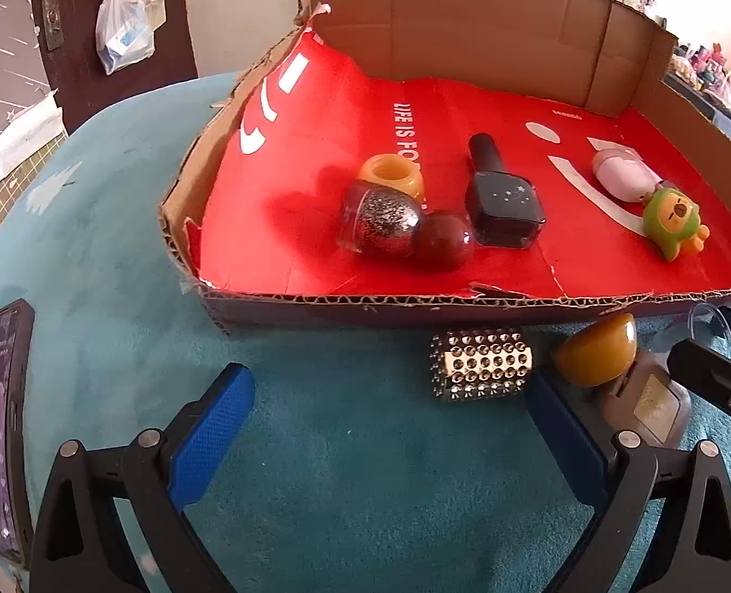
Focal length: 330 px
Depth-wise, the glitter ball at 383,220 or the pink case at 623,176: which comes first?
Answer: the glitter ball
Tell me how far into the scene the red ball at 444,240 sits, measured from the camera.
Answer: 12.8 centimetres
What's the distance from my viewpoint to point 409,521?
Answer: 9.0 centimetres
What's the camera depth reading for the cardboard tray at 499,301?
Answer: 8.9 centimetres
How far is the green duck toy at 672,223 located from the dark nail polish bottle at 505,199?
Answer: 11.7 centimetres
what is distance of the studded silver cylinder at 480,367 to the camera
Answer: 10.0 centimetres
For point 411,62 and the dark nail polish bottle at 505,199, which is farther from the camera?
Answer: point 411,62
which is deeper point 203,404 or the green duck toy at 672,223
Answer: the green duck toy at 672,223
